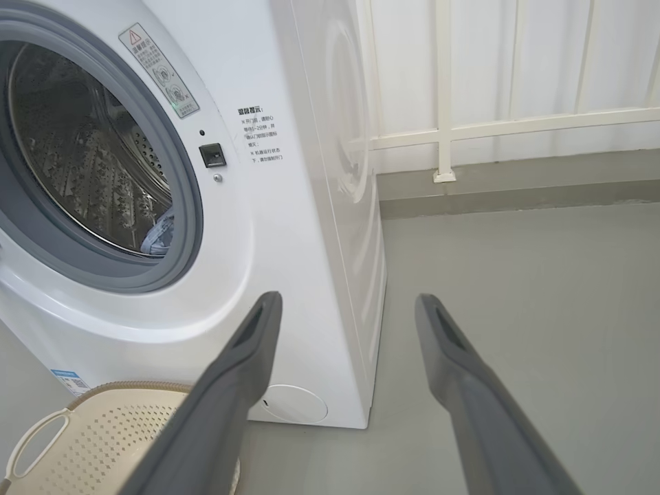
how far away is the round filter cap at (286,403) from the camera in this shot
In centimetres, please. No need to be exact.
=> Close to 50 centimetres.
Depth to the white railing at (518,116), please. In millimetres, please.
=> I'd estimate 951 millimetres.
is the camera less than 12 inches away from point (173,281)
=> nope
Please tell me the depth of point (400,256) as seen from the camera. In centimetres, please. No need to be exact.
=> Depth: 91 centimetres.
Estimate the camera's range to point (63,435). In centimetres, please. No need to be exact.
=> Roughly 50 centimetres.
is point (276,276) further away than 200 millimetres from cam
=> yep
